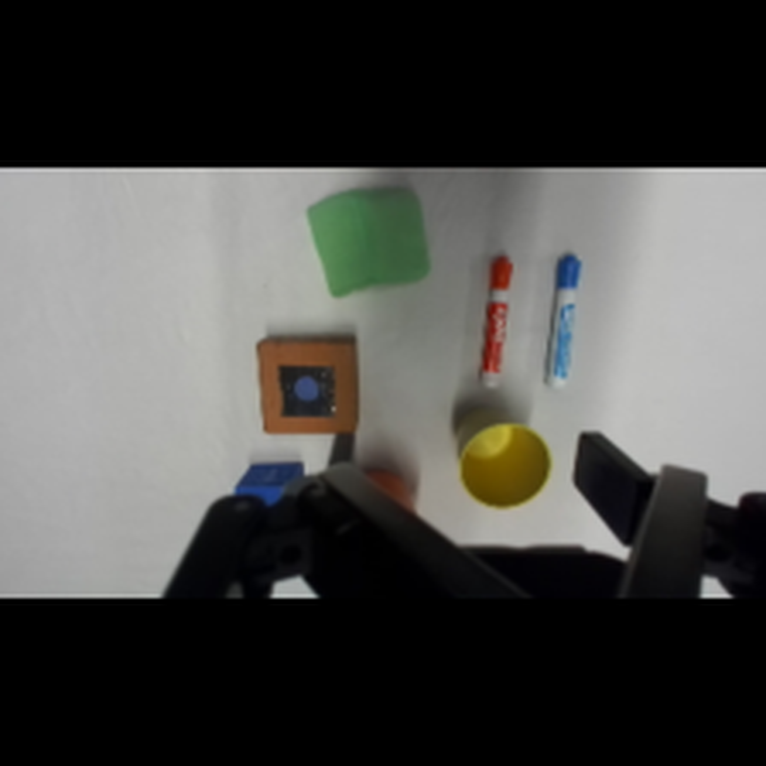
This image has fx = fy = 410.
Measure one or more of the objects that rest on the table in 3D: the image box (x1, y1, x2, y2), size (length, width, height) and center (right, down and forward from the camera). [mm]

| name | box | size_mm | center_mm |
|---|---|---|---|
| green cloth | [308, 188, 431, 298] | [102, 85, 28] | [-12, -132, 384] |
| yellow cup | [458, 410, 554, 510] | [85, 81, 77] | [112, 66, 405] |

